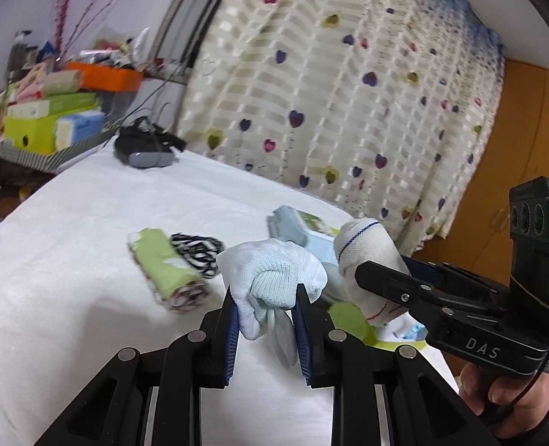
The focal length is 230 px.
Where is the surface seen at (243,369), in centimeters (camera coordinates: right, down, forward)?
(-2.8, 14.1, 19.2)

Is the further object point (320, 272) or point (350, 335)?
point (320, 272)

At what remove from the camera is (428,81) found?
0.714 meters

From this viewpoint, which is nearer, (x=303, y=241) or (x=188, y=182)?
(x=303, y=241)

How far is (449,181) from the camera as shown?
878 mm

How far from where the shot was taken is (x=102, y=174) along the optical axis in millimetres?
355

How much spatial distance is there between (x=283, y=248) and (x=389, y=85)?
88.9cm

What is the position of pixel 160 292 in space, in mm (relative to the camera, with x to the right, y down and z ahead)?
(-112, 67, 202)

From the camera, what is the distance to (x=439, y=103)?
29.22 inches

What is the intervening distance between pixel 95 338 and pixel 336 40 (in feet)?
3.134

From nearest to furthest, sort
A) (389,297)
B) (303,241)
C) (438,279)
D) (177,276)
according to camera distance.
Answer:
(389,297) < (438,279) < (177,276) < (303,241)

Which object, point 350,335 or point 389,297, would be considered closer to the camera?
point 350,335

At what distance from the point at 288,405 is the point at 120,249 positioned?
25.9cm

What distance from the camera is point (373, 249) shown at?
0.524 feet

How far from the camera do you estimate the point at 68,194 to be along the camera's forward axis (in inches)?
10.49

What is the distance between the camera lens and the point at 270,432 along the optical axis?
142 mm

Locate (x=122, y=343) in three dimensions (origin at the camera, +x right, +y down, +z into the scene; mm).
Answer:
(-135, 107, 156)

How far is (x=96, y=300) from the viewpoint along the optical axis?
0.175m

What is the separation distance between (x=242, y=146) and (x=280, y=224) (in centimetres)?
46.8

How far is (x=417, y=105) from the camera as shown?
780 millimetres

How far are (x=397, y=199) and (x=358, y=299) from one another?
39.58 inches

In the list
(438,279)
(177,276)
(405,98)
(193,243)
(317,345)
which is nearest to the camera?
(317,345)

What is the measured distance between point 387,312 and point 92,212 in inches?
14.81
